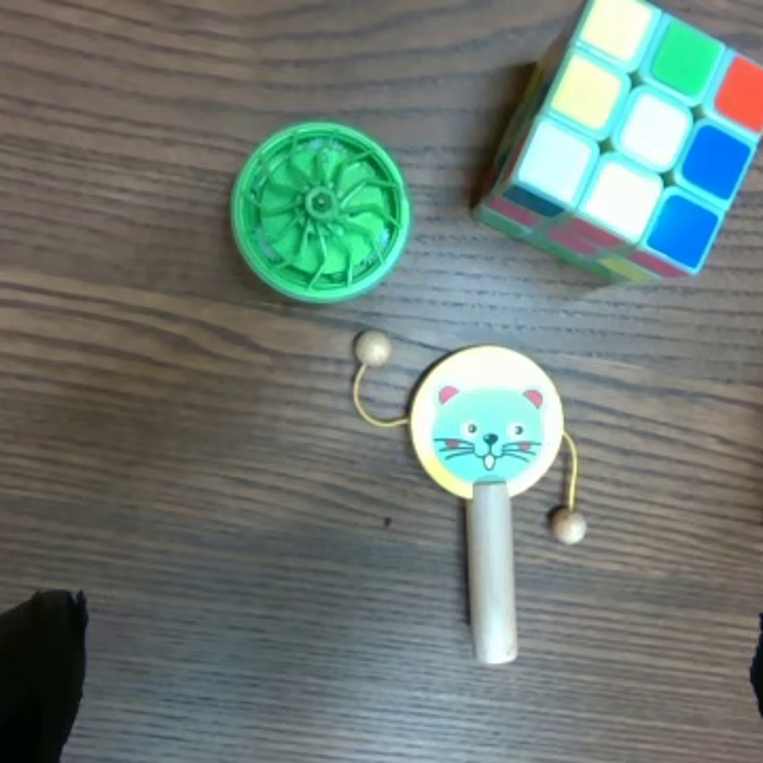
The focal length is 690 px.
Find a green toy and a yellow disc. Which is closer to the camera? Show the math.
Green toy: at (321, 191), depth: about 19.6 cm
Yellow disc: at (486, 416), depth: about 22.3 cm
Depths: 19.6 < 22.3
Closer: green toy
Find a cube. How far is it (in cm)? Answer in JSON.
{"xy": [626, 149], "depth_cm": 17.3}
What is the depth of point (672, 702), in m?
0.25
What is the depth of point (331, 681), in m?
0.23
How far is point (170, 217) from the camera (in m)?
0.21
